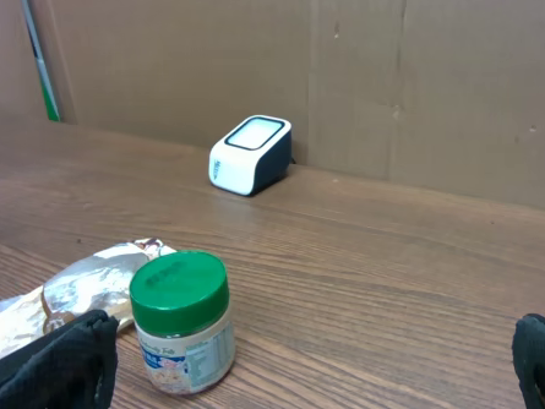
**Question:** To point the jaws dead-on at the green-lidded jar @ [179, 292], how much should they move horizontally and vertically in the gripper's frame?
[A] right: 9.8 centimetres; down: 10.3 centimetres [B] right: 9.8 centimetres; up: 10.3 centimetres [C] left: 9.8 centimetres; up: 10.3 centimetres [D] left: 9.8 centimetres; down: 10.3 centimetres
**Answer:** D

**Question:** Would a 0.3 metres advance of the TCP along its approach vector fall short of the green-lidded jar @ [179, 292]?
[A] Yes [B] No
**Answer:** B

